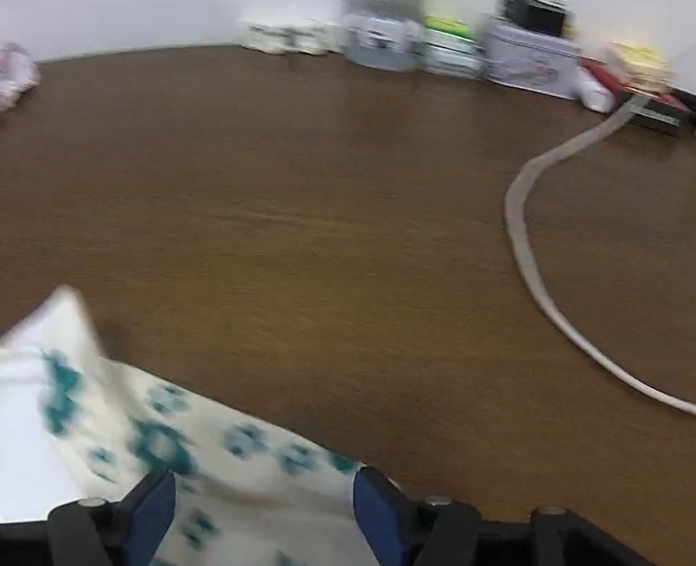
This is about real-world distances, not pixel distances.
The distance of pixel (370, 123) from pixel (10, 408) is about 326 millimeters.
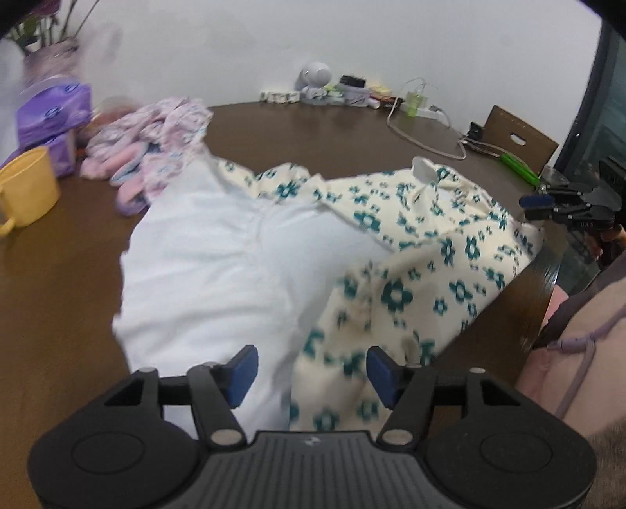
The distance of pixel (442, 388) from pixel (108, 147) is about 513 millimeters.
